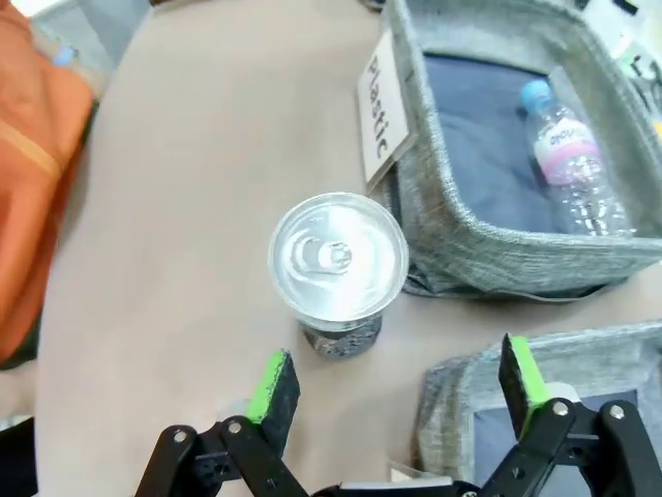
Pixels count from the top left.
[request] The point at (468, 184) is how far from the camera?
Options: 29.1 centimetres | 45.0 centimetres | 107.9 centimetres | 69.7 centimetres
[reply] 29.1 centimetres
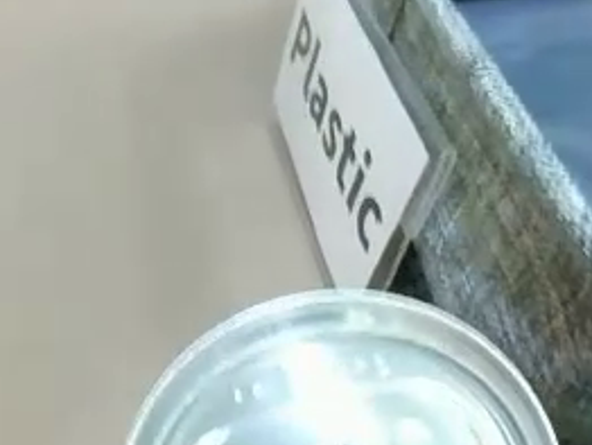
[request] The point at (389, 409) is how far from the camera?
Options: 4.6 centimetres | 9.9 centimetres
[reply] 9.9 centimetres
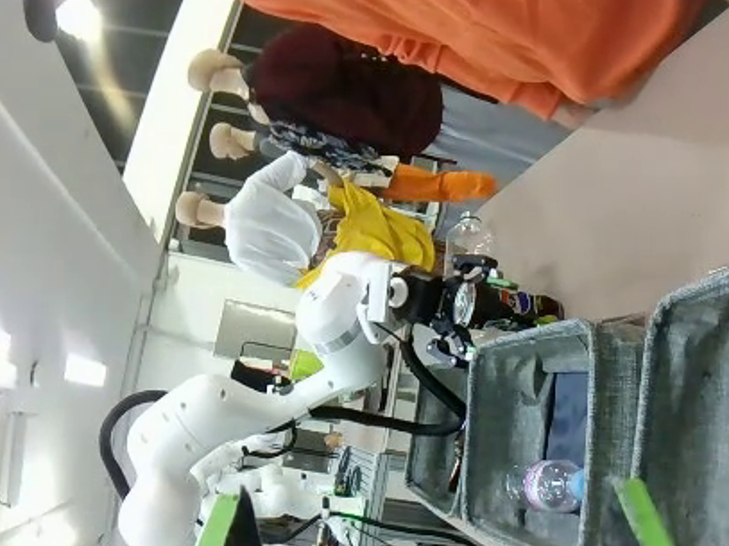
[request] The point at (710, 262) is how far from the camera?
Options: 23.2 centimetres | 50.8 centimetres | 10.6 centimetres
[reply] 50.8 centimetres
